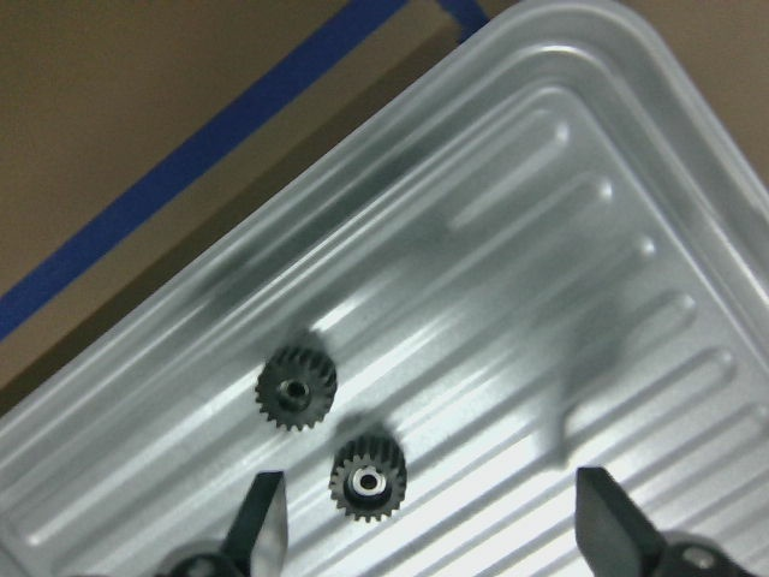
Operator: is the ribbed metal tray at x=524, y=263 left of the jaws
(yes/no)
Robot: no
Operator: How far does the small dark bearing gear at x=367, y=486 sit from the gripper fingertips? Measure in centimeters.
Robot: approx. 1.8 cm
